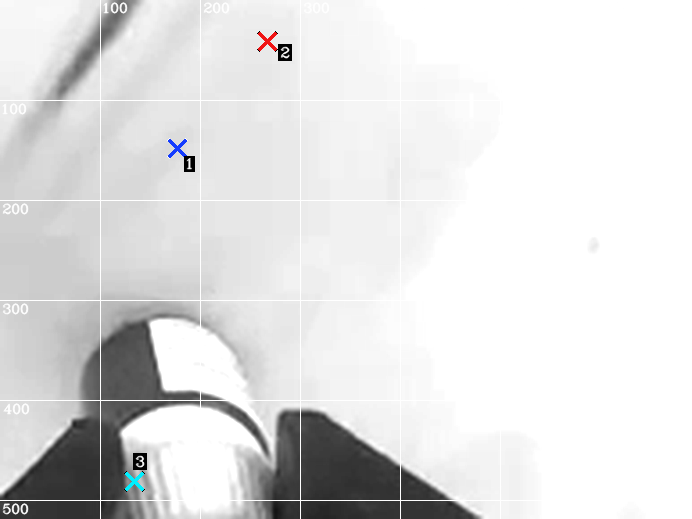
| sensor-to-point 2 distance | 12.4cm |
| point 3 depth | 9.9cm |
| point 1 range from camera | 12.4cm |
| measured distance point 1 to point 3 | 4.0cm |
